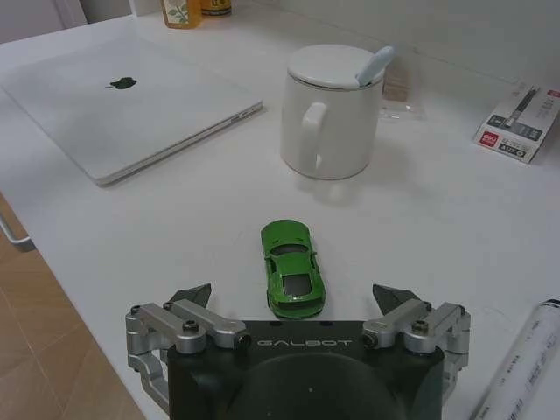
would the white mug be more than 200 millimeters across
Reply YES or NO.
NO

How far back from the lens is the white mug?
Looks like 276 millimeters.

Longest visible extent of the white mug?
It's 123 millimeters long.

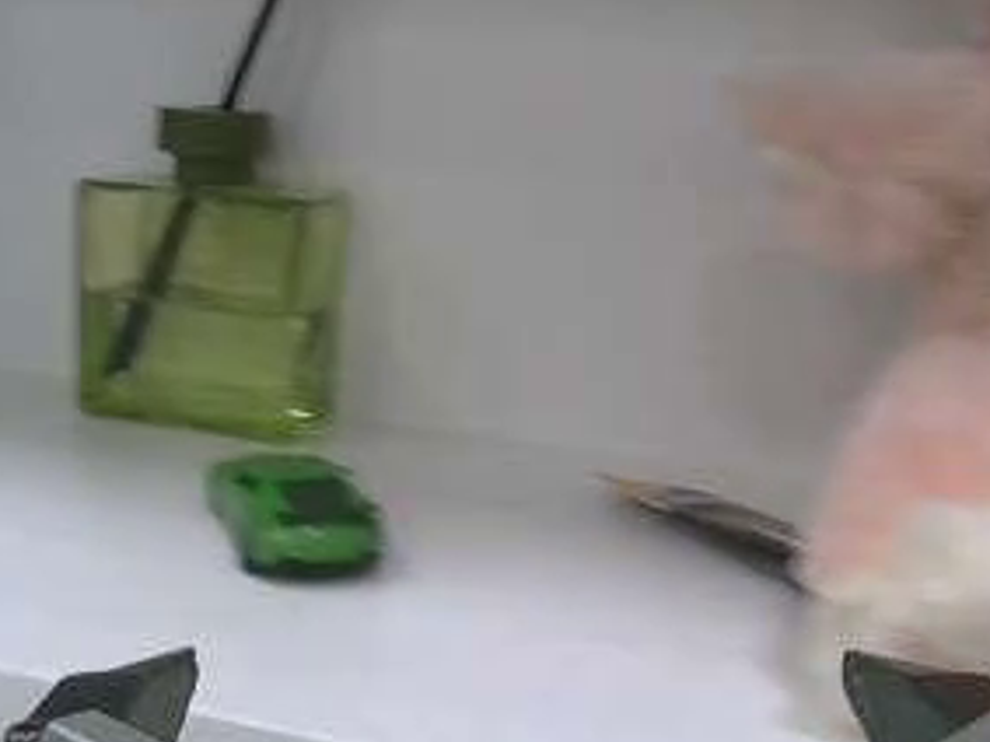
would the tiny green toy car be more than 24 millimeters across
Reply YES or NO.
YES

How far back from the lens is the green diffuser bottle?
Looks like 495 millimeters.

